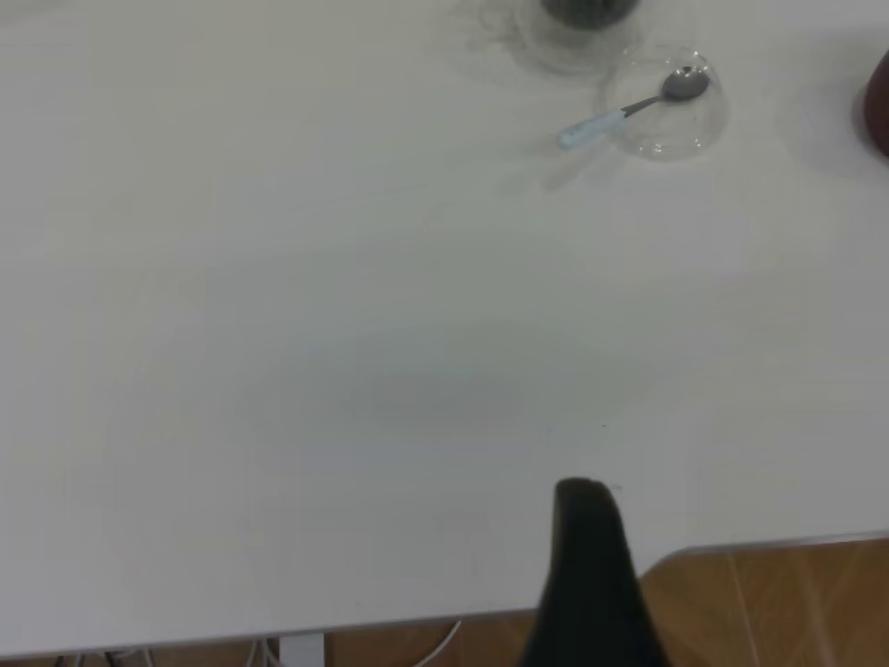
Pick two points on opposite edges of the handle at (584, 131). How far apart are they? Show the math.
True size ≈ 5.0 cm
Opposite edges: (558, 142), (624, 116)
Apparent size = √((624 - 558)² + (142 - 116)²) = 71 px
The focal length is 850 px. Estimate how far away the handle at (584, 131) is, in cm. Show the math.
Depth = focal length · true size / apparent size = 850 · 5.0 / 71 = 59.9 cm
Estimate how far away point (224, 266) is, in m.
0.54
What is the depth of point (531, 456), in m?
0.48
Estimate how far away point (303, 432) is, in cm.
49.2
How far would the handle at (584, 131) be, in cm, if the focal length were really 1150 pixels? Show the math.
Depth = focal length · true size / apparent size = 1150 · 5.0 / 71 = 81.0 cm
